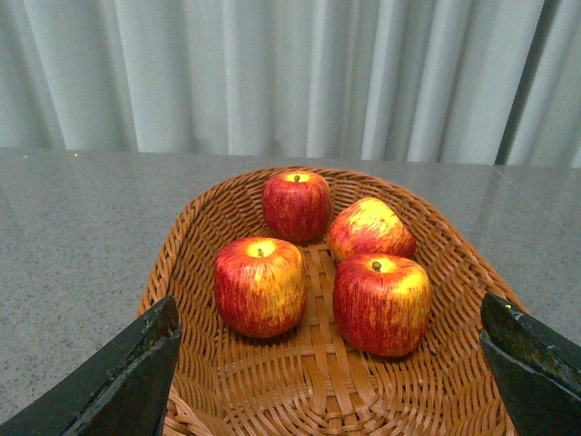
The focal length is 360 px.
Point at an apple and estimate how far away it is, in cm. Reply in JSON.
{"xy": [382, 294], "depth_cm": 22.7}
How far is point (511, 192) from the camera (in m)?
0.55
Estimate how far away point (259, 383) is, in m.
0.23
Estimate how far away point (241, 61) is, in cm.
58.0
